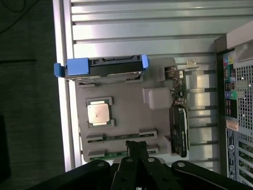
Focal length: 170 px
[request] please estimate depth for the point at (45, 32)
Answer in inches.
[reply] The point at (45, 32) sits about 47.0 inches away.
[request] please estimate depth for the ram located at (117, 140)
Answer in inches.
[reply] The ram located at (117, 140) sits about 14.6 inches away.
[request] please estimate depth for the point at (156, 136)
Answer in inches.
[reply] The point at (156, 136) sits about 13.9 inches away.
[request] please estimate depth for the point at (234, 24)
Answer in inches.
[reply] The point at (234, 24) sits about 15.0 inches away.
[request] please estimate depth for the point at (228, 106)
Answer in inches.
[reply] The point at (228, 106) sits about 14.0 inches away.
[request] please estimate depth for the point at (26, 51)
Answer in inches.
[reply] The point at (26, 51) sits about 47.2 inches away.
